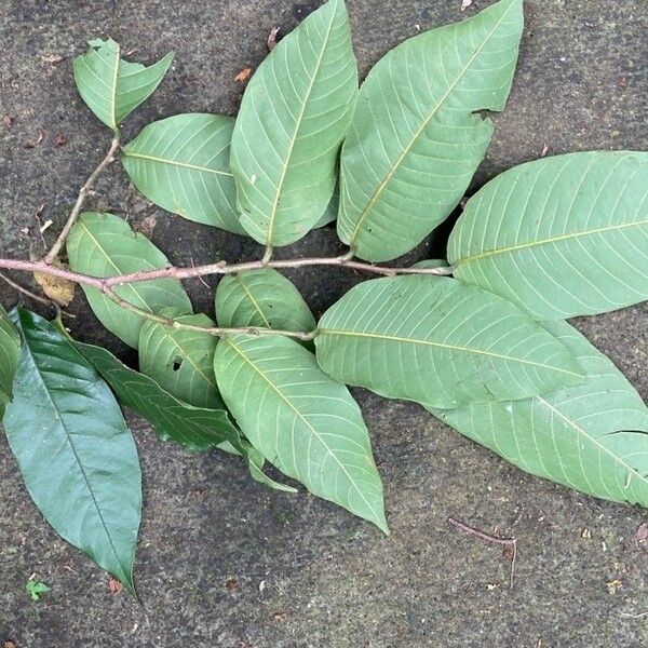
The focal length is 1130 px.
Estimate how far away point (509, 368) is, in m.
0.556
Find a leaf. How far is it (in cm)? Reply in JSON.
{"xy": [439, 345], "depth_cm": 56.2}
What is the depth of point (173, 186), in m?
0.597
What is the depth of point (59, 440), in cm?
60.3
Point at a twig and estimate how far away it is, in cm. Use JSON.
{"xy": [81, 202], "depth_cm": 59.5}
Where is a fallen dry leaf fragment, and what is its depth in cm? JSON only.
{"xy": [55, 287], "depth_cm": 61.2}
